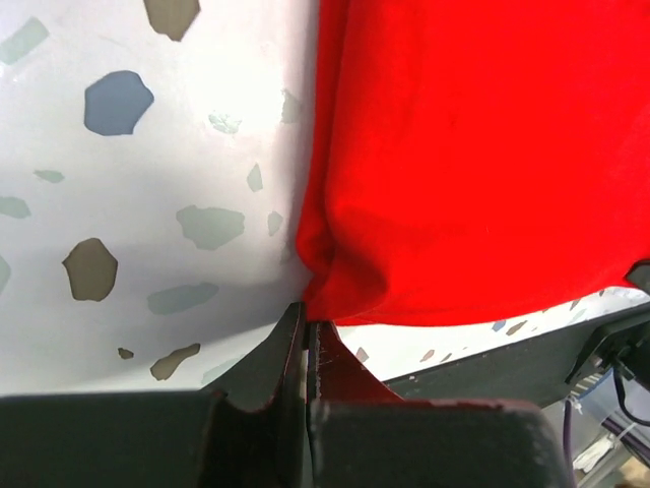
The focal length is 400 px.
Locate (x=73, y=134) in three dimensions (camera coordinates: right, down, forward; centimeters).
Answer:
(-5.6, -2.5, 8.5)

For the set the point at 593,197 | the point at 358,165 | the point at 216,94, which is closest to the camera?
the point at 216,94

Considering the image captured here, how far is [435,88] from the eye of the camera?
4.47 inches

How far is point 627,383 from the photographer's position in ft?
1.347

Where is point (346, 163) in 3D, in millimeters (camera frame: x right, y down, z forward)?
(4, -24, 114)

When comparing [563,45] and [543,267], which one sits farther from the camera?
[543,267]

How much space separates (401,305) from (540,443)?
133 millimetres

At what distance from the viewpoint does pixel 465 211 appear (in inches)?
5.88

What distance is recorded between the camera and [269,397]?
68 mm

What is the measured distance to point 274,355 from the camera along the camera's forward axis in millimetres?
94

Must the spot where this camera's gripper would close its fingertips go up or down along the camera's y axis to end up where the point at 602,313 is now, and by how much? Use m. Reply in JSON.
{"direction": "down", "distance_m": 0.034}

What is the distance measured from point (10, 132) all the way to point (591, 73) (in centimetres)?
17.3

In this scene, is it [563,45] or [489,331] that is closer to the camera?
[563,45]

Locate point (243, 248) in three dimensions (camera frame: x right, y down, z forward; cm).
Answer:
(-2.8, 0.0, 12.4)

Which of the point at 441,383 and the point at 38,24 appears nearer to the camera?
the point at 38,24

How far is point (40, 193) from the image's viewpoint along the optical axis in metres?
0.089

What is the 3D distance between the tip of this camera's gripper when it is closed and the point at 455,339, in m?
0.121

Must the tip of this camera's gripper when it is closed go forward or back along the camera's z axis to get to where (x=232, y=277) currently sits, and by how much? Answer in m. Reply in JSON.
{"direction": "back", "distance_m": 0.020}

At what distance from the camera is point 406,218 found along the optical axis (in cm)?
13.6

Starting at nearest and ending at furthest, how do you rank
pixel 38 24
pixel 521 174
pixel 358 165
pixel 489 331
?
pixel 38 24 < pixel 358 165 < pixel 521 174 < pixel 489 331

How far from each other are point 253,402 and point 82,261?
2.62 inches

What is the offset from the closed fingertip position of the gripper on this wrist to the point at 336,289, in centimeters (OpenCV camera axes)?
(1.0, -1.0, -1.1)

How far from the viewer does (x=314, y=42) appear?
0.099m

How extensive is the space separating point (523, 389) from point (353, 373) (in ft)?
1.059

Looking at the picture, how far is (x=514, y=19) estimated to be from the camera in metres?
0.114

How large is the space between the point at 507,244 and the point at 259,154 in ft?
0.393

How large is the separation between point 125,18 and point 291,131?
46 mm
